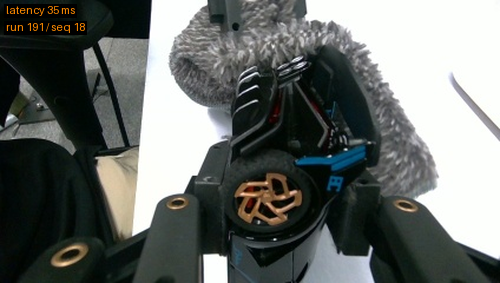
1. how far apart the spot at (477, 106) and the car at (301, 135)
roughly 27.3 cm
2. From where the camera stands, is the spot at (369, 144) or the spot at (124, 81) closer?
The spot at (369, 144) sits closer.
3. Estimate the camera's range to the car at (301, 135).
The camera is 8.0 cm from the car at (301, 135).
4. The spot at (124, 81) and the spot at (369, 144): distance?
Straight line: 145.6 cm.
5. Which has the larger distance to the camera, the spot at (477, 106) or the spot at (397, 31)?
Looks like the spot at (397, 31).
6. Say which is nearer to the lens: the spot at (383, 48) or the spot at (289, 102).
The spot at (289, 102) sits closer.
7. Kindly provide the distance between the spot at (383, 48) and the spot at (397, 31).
About 4.8 cm, straight-line.
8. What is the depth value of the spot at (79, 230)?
Approximately 25.3 cm.
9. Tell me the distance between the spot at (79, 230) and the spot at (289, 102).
Approximately 27.0 cm.
